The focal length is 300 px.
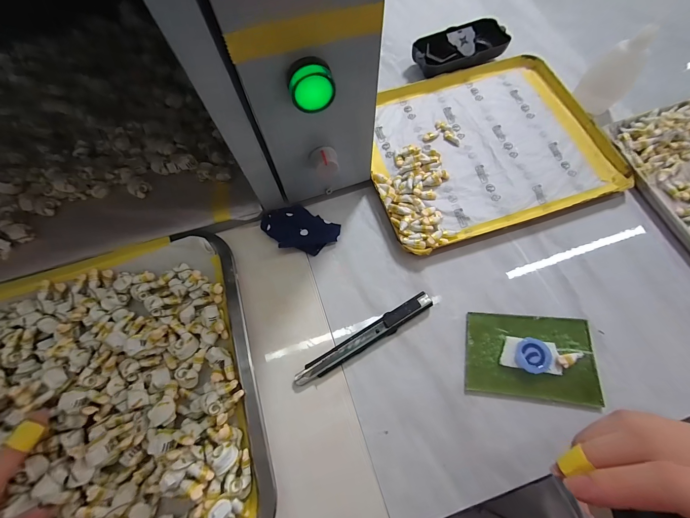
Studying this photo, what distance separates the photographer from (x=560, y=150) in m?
0.315

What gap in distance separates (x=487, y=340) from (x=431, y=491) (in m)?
0.123

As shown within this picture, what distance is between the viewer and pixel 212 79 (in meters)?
0.169

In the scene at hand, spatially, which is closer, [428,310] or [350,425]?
[350,425]

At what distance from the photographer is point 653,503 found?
13.4cm

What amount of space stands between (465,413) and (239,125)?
0.898 feet

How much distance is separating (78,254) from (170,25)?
0.246 meters

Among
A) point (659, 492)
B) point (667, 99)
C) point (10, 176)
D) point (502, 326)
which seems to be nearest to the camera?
point (659, 492)

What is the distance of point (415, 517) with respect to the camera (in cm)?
21.8

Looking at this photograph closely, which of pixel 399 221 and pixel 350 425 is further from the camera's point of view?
pixel 399 221

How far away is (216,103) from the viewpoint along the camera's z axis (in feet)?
0.594

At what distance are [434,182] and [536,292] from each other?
14.2 centimetres

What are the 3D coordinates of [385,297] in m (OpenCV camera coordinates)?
(0.038, 0.035, 0.276)

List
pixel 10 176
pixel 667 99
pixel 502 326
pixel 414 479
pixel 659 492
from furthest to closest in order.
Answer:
pixel 667 99 > pixel 10 176 > pixel 502 326 > pixel 414 479 > pixel 659 492

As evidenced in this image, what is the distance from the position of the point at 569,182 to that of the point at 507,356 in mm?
192

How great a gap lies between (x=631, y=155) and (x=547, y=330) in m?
0.205

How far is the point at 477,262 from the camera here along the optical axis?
28.4cm

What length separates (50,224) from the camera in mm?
295

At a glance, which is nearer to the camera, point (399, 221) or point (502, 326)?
point (502, 326)

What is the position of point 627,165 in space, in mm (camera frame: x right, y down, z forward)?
(281, -93, 297)

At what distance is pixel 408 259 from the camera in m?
0.288

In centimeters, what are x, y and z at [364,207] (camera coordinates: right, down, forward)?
(2.0, -5.3, 30.8)

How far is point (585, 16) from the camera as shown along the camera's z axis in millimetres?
370
